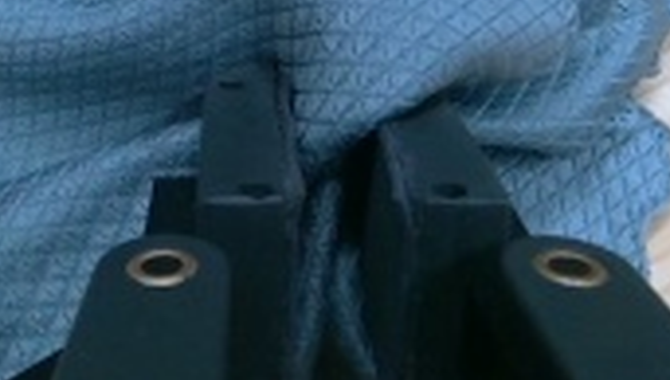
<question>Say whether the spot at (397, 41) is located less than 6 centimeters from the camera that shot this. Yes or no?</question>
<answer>No</answer>
